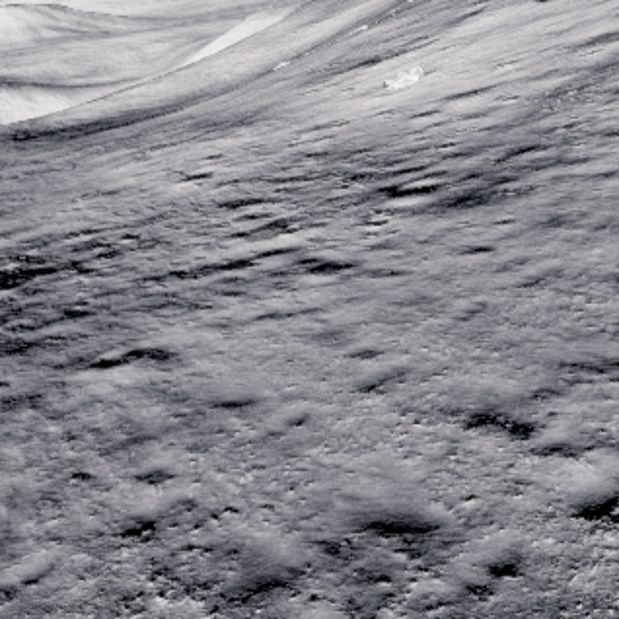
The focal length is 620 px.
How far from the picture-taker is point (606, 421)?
8.06 metres

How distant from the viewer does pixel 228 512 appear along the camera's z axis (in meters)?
8.26

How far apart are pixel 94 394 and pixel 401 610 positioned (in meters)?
7.86

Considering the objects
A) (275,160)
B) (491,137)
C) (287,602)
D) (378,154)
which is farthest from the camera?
(275,160)

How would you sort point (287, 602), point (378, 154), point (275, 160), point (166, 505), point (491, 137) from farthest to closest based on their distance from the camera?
point (275, 160)
point (378, 154)
point (491, 137)
point (166, 505)
point (287, 602)

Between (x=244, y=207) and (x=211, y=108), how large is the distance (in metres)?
25.1

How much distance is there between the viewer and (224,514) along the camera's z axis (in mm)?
8242

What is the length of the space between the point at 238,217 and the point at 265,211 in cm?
95

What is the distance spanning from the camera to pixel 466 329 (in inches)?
433

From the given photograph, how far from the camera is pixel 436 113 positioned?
24466mm

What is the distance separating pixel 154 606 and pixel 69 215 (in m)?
22.4

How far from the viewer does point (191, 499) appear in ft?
28.5

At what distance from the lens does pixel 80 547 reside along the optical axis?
27.3 ft

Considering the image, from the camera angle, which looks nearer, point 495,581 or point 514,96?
point 495,581

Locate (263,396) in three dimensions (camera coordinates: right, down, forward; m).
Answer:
(-0.77, 1.50, 10.68)

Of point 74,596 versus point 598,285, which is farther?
point 598,285

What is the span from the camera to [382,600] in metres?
6.48

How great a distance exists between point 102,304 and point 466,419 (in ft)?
35.6

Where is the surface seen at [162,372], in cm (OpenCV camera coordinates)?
(-286, 126, 1229)

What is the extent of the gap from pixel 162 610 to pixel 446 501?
3564mm

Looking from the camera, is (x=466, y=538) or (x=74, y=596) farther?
(x=74, y=596)

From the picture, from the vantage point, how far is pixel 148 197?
26.0 meters

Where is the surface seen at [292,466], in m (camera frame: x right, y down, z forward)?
(-0.22, 2.25, 8.82)
